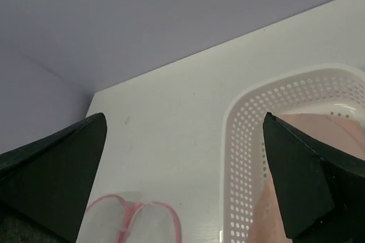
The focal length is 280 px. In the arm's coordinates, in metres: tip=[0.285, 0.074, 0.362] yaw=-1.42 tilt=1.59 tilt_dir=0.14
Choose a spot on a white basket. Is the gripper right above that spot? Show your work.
White basket: at (244, 151)
Going straight down, the gripper lands at: (348, 241)
Gap right in the picture ≈ -0.115 m
Gap up in the picture ≈ 0.153 m
Picture right, in the arm's axes = (cos(yaw), sin(yaw)) = (cos(-1.42), sin(-1.42)) = (0.150, -0.989)
Picture up, in the arm's axes = (-sin(yaw), cos(yaw)) = (0.989, 0.150)
Move = gap right × picture right + gap up × picture up = -0.115 × (0.150, -0.989) + 0.153 × (0.989, 0.150) = (0.134, 0.137) m
New position = tip + move = (0.285, 0.074) + (0.134, 0.137) = (0.419, 0.211) m
Distance to move = √(0.134² + 0.137²) = 0.192 m
Lined up (within 0.02 m)? 0.192 ≥ 0.02, so no
